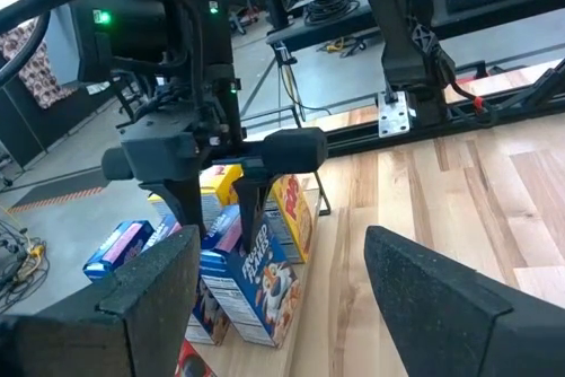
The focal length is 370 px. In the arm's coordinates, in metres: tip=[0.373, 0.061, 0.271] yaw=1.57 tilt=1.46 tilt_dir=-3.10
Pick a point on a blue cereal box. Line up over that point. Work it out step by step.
Blue cereal box: at (208, 326)
Spot straight below the gripper: below the image
Gap right in the image ≈ -0.132 m
Gap up in the image ≈ 0.166 m
Image right, in the arm's axes = (cos(yaw), sin(yaw)) = (cos(1.57), sin(1.57)) = (0.001, 1.000)
Image up, in the arm's axes = (-sin(yaw), cos(yaw)) = (-1.000, 0.001)
Move = gap right × image right + gap up × image up = -0.132 × (0.001, 1.000) + 0.166 × (-1.000, 0.001) = (-0.166, -0.132) m
New position = tip + move = (0.373, 0.061) + (-0.166, -0.132) = (0.207, -0.071) m
Distance to move = √((-0.166)² + (-0.132)²) = 0.212 m
Lined up to begin with (within 0.02 m)? 0.212 ≥ 0.02, so no
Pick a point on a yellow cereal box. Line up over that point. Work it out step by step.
Yellow cereal box: at (218, 177)
Spot straight below the gripper: below the image
Gap right in the image ≈ -0.086 m
Gap up in the image ≈ 0.275 m
Image right, in the arm's axes = (cos(yaw), sin(yaw)) = (cos(1.57), sin(1.57)) = (0.001, 1.000)
Image up, in the arm's axes = (-sin(yaw), cos(yaw)) = (-1.000, 0.001)
Move = gap right × image right + gap up × image up = -0.086 × (0.001, 1.000) + 0.275 × (-1.000, 0.001) = (-0.275, -0.086) m
New position = tip + move = (0.373, 0.061) + (-0.275, -0.086) = (0.098, -0.025) m
Distance to move = √((-0.275)² + (-0.086)²) = 0.288 m
Lined up to begin with (within 0.02 m)? 0.288 ≥ 0.02, so no
